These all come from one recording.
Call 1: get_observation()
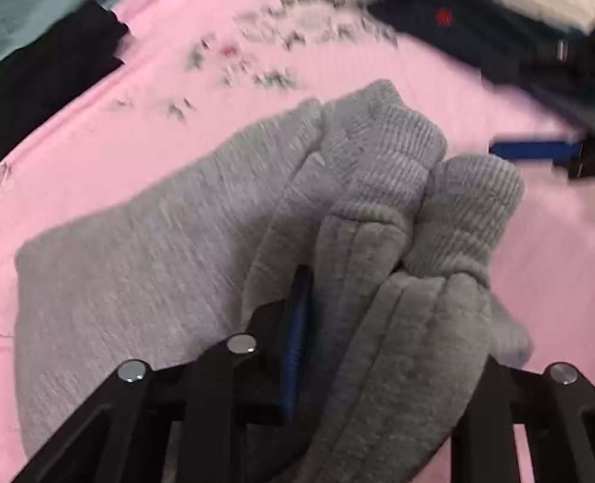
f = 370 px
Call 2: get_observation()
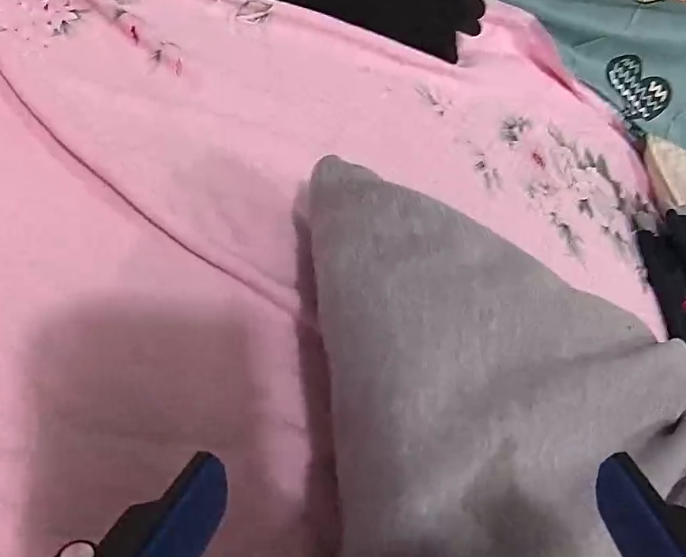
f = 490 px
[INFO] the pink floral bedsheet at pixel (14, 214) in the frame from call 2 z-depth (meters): 0.17
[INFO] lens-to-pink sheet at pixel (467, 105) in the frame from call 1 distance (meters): 0.30
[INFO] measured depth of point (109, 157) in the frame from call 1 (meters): 0.31
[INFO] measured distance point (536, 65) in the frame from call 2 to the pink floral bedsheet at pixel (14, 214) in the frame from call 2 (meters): 0.60
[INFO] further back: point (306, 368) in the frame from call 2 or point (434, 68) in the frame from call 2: point (434, 68) in the frame from call 2
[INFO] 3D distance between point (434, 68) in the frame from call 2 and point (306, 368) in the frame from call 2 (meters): 0.31
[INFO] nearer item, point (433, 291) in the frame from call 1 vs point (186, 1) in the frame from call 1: point (433, 291) in the frame from call 1
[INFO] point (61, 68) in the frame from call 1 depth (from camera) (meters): 0.33
